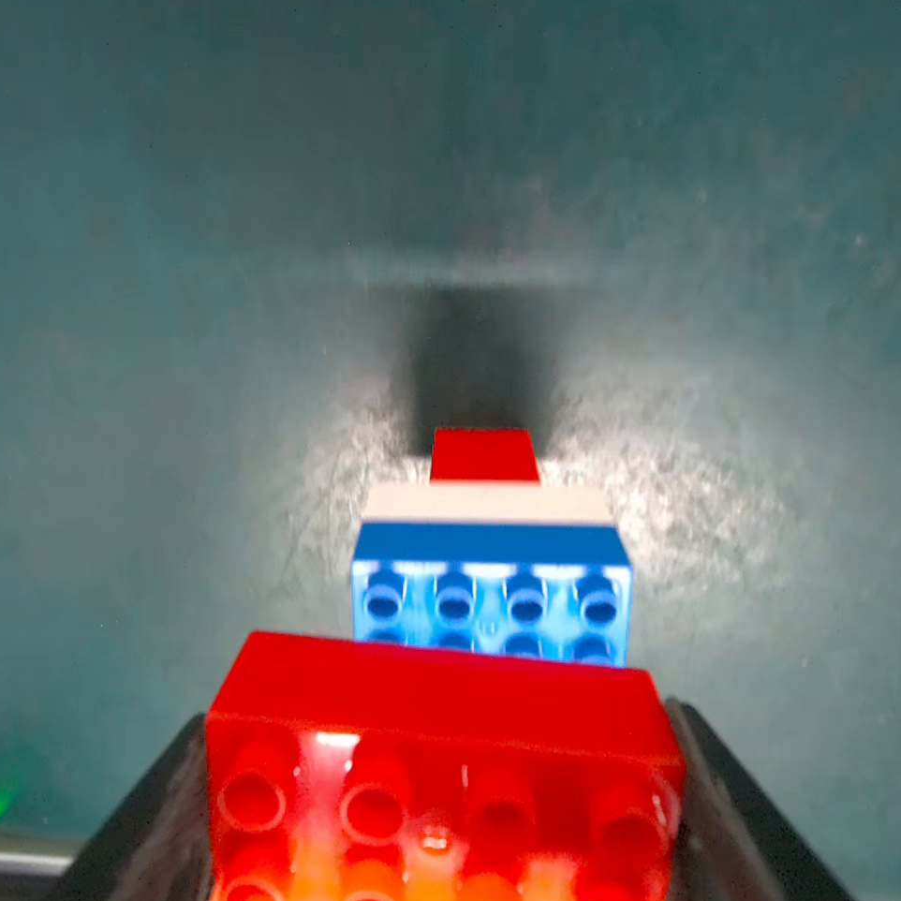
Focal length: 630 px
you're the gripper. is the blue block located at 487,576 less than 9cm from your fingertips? yes
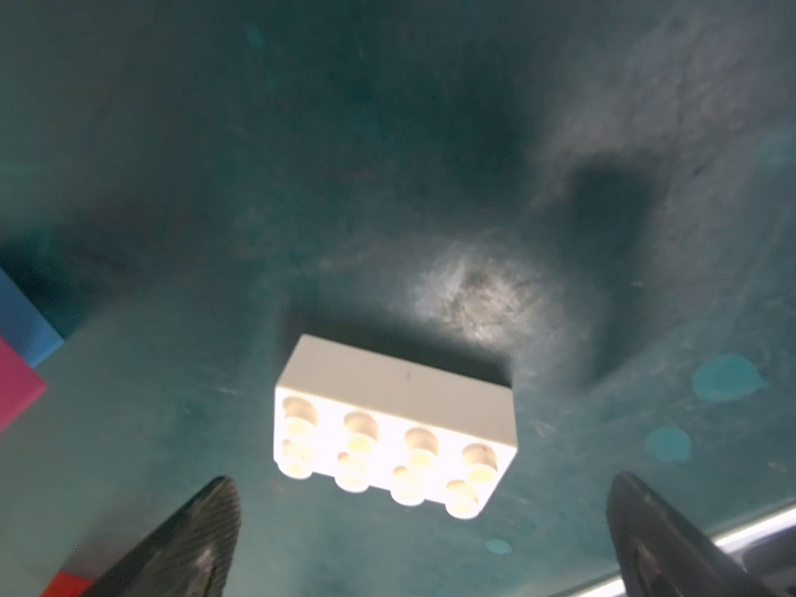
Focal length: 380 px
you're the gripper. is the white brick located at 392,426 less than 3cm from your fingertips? yes
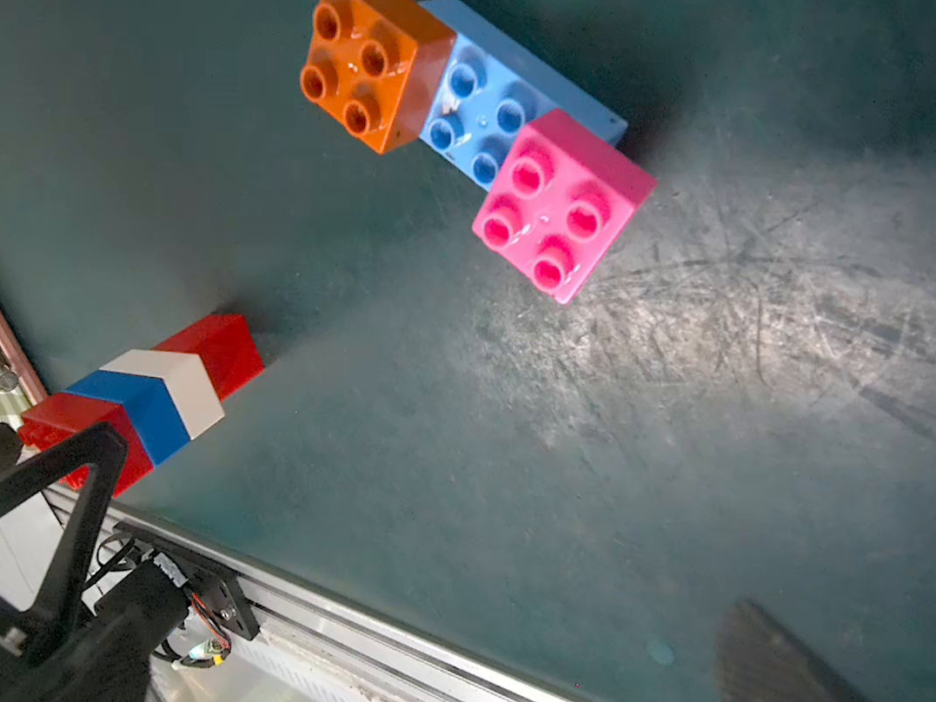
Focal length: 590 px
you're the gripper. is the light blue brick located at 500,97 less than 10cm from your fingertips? no
